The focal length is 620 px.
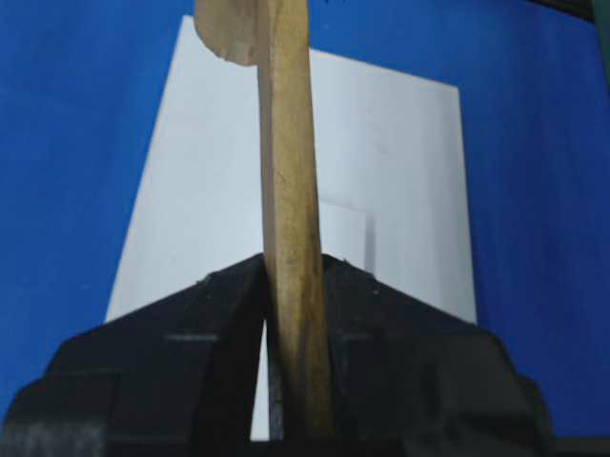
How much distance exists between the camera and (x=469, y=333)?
0.078m

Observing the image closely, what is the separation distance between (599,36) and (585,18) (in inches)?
1.63

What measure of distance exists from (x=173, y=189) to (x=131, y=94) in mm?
83

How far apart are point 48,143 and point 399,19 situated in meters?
0.306

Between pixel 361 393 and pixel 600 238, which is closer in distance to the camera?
pixel 361 393

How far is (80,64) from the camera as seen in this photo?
0.421 m

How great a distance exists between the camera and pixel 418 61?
50.4cm

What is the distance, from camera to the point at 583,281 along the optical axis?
434 mm

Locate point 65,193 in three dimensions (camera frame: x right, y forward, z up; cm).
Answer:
(-14.2, 37.2, 2.6)

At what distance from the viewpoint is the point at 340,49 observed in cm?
49.1

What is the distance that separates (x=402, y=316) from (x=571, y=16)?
23.19 inches

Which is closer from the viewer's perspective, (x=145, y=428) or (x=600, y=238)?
(x=145, y=428)

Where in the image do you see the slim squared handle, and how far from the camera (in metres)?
[291, 247], 0.133 metres

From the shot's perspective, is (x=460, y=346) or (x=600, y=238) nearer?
(x=460, y=346)

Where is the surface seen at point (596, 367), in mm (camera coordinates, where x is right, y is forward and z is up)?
(192, 402, -85)

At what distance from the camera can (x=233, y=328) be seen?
93mm

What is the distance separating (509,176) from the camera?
1.527 feet

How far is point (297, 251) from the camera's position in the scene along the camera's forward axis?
0.435 feet
